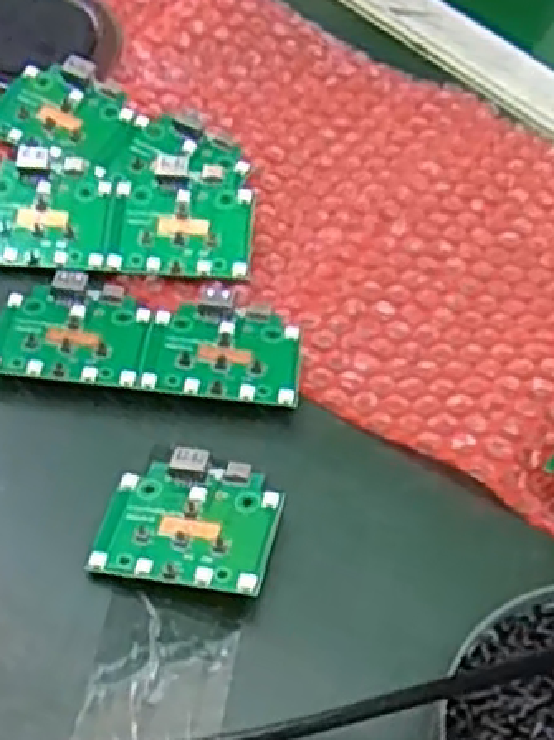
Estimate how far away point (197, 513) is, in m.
0.356
